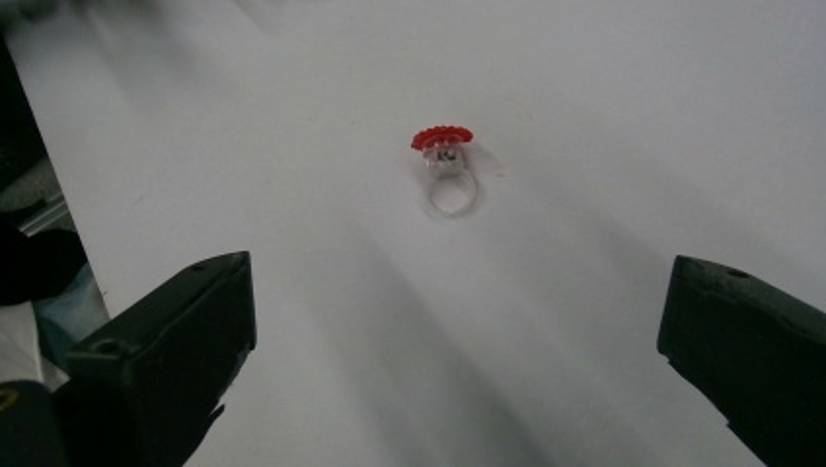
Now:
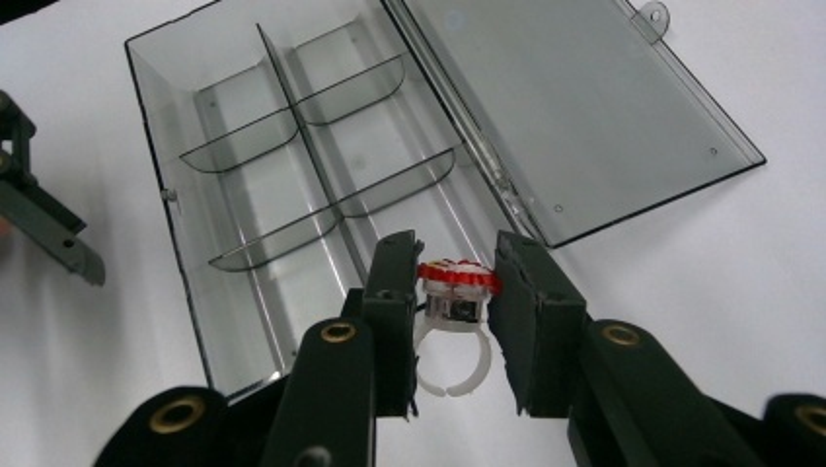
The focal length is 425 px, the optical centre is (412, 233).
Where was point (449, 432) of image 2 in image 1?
out of view
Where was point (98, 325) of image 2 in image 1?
[134, 23]
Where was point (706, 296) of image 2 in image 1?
out of view
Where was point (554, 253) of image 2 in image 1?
out of view
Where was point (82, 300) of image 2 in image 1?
[118, 17]
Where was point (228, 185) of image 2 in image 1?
out of view
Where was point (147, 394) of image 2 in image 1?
[182, 37]
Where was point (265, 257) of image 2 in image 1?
out of view
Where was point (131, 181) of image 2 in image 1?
out of view
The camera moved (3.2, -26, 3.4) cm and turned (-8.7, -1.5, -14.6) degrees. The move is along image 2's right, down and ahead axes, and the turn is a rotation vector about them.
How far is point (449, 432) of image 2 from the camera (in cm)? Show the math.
Same point in image 1: out of view, so can't triangulate
Estimated depth ~ 17.4 cm
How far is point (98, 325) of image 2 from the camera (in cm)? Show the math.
Same point in image 1: (134, 23)
Lens distortion: small
Without the rotation = (134, 23) rotated by (8.7, 1.5, 14.6) degrees = (197, -131)
Disparity in y = -131 - 325 = -456 px
Pixels from centre = -131 - 233 = -364 px
Depth = (focal length * move down - pixels from centre * move ahead) / disparity = (425 * (-26) - (-364) * 3.4) / (-456) = (-11050 - (-1237.6)) / (-456) = -9812.4 / (-456) = 21.5 cm
